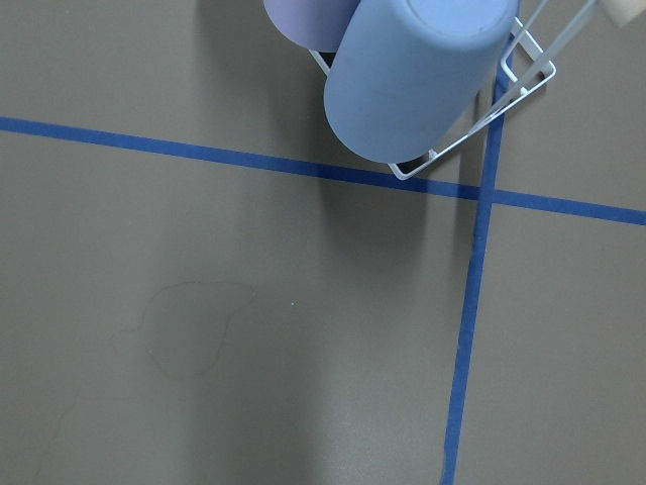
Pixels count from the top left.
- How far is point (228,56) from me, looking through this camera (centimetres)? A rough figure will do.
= 35
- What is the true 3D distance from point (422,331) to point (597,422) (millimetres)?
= 138
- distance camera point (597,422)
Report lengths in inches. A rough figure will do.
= 13
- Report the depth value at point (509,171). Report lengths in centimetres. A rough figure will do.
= 34
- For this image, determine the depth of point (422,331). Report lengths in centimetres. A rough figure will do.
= 33
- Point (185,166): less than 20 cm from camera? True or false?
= false
